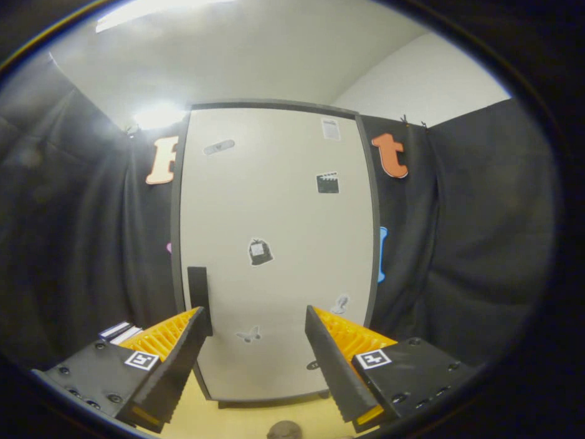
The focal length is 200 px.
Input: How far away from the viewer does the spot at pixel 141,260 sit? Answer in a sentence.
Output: Measured from the camera, the spot at pixel 141,260 is 29.9in away.
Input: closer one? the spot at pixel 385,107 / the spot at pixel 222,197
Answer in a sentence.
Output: Comparing the spot at pixel 385,107 and the spot at pixel 222,197, the smaller distance from the camera belongs to the spot at pixel 222,197.
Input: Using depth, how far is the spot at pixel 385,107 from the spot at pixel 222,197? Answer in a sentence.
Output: The direct distance between the spot at pixel 385,107 and the spot at pixel 222,197 works out to 52.9in.
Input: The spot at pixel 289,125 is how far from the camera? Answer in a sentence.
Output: The camera sees the spot at pixel 289,125 at a depth of 14.5in.
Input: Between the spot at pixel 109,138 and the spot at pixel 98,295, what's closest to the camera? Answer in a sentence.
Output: Between the spot at pixel 98,295 and the spot at pixel 109,138, the nearer to the camera turns out to be the spot at pixel 98,295.
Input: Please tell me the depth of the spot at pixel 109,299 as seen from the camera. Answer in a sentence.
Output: The depth of the spot at pixel 109,299 is 25.2in.
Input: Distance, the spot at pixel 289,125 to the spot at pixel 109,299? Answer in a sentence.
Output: The real-world distance between the spot at pixel 289,125 and the spot at pixel 109,299 is approximately 45.7in.
